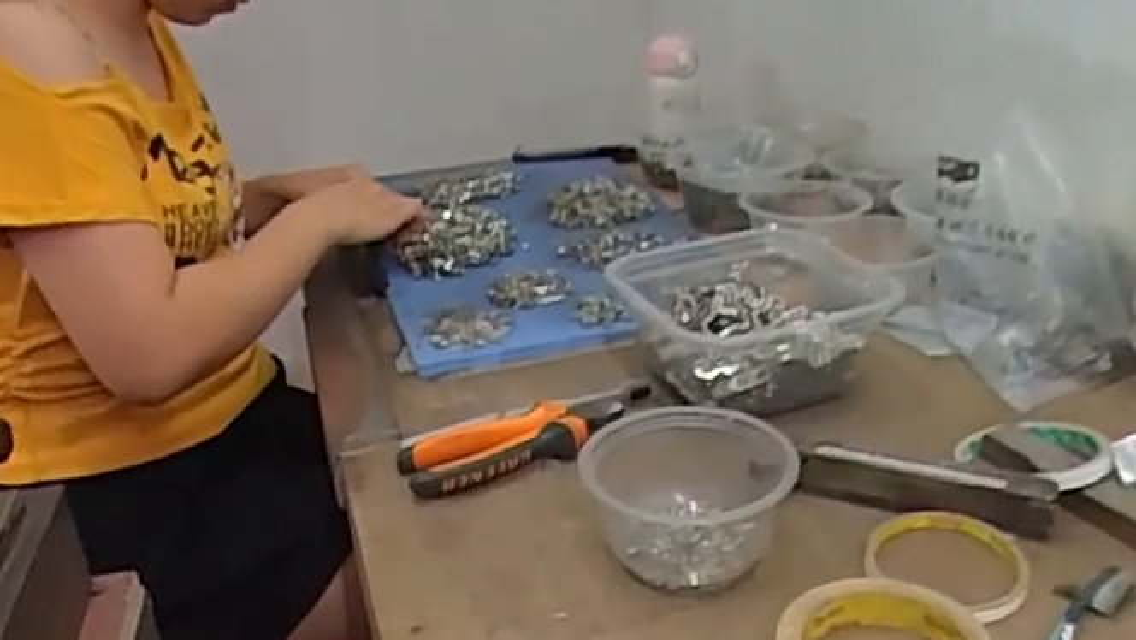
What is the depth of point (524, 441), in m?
0.71
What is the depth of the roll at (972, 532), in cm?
58.9
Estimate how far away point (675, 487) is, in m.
0.59
